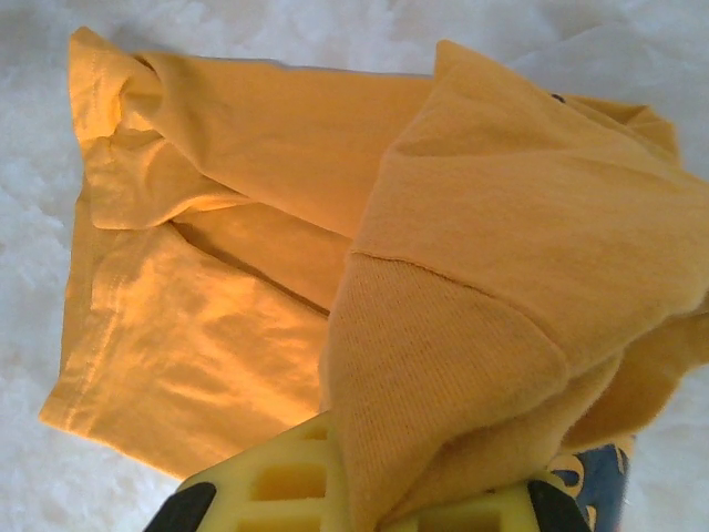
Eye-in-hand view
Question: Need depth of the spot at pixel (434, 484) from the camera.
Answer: Approx. 6 centimetres.

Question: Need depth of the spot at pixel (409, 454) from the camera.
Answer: Approx. 6 centimetres.

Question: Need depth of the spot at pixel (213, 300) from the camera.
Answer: Approx. 26 centimetres.

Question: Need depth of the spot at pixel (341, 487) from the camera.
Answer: Approx. 6 centimetres.

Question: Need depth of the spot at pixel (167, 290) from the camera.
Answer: Approx. 27 centimetres.

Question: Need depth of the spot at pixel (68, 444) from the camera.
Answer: Approx. 29 centimetres.

